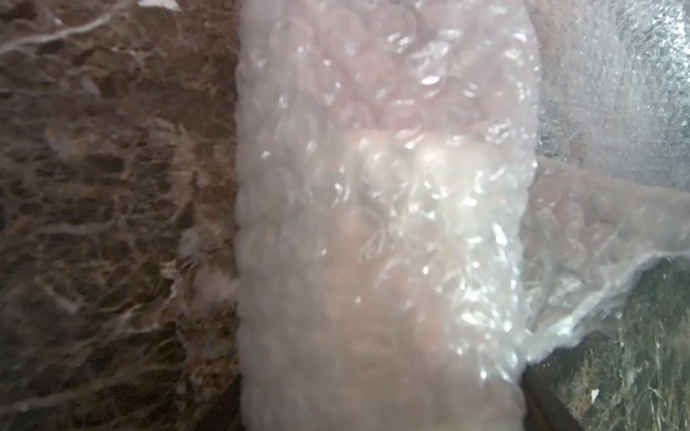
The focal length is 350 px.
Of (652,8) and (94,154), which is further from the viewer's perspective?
(652,8)

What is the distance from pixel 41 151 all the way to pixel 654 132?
31.1 centimetres

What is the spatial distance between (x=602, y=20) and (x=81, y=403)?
28.2 cm

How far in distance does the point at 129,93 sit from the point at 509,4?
0.10m

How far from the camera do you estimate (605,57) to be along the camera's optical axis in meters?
0.19

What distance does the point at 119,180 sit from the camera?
9.7 cm

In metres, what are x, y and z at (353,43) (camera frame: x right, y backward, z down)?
(0.002, -0.064, -0.031)

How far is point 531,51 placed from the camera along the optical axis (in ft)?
0.23

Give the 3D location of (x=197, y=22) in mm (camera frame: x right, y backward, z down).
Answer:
(-42, -102, -53)

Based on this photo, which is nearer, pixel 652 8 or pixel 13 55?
pixel 13 55

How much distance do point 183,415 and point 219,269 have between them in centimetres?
3.6

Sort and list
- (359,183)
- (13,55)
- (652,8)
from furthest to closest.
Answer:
(652,8), (13,55), (359,183)

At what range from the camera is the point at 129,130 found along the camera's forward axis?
0.319ft

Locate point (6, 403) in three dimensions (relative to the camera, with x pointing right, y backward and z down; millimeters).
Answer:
(-74, -91, 38)

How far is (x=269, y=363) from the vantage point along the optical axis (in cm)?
6.9

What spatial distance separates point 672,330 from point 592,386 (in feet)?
0.36

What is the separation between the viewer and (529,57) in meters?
0.07

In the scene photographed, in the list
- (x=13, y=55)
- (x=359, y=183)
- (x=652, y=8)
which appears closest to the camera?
(x=359, y=183)

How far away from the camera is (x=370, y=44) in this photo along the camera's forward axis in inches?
2.53

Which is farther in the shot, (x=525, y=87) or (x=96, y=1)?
(x=96, y=1)

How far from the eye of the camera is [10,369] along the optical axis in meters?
0.09

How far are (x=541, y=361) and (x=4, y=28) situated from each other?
224 millimetres

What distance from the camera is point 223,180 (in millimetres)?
107
